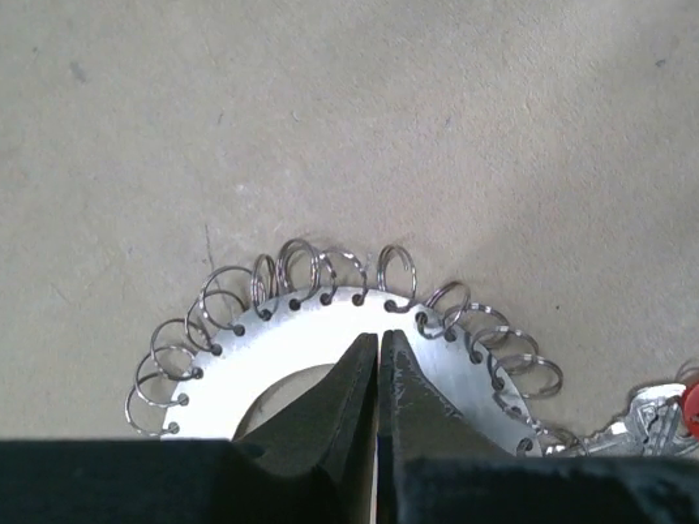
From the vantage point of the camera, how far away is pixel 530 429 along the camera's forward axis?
0.604 feet

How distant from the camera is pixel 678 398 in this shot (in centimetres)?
17.1

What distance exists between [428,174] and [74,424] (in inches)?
6.70

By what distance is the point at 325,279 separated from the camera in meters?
0.204

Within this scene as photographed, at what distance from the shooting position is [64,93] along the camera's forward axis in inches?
9.04

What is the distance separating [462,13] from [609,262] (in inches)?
3.85

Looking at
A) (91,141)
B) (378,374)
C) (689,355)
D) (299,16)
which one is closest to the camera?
(378,374)

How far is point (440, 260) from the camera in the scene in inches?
7.55

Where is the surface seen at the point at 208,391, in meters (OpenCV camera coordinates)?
(-0.052, 0.048, 0.216)

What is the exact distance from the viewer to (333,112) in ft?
0.656

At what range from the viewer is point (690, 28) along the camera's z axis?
0.545 feet

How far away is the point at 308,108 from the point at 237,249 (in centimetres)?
5.7

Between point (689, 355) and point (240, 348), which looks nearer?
point (689, 355)

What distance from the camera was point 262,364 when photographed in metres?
0.210

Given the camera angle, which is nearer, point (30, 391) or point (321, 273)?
point (321, 273)

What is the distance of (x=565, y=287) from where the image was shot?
0.181 metres

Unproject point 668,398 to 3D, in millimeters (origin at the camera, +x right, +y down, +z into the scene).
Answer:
(103, 44, 172)

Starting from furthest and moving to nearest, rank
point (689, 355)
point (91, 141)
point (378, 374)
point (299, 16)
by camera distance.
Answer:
point (91, 141) > point (299, 16) > point (689, 355) > point (378, 374)

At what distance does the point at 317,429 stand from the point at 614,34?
162 millimetres

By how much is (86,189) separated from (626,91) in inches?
7.94

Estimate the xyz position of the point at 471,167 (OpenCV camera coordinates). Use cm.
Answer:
(4.2, -3.2, 18.7)

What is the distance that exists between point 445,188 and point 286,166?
0.191 ft

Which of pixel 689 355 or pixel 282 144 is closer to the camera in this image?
pixel 689 355
